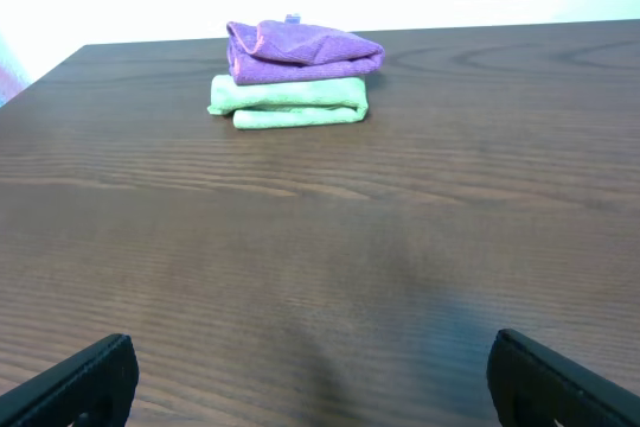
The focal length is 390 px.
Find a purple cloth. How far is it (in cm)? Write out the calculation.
Position in the image: (280, 51)
Endpoints: (228, 54), (383, 48)
Span in pixels = sqrt((383 - 228)^2 + (54 - 48)^2) = 155 px
Actual span ≈ 15.5 cm
Distance = focal length * actual span / span in pixels = 390 * 15.5 / 155 = 39.0 cm
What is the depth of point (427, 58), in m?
0.47
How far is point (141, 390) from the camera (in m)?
0.23
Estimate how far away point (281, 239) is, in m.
0.30
